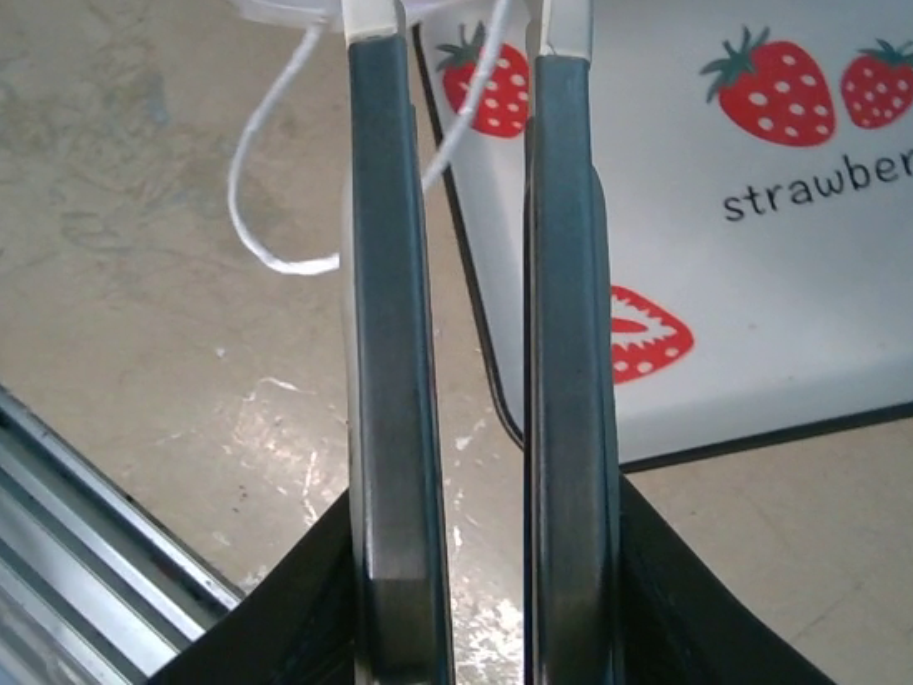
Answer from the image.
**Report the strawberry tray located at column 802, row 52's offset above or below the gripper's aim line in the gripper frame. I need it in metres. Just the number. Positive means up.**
0.03

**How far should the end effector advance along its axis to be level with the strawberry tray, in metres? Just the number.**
0.25

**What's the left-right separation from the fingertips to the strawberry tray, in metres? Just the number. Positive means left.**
-0.15

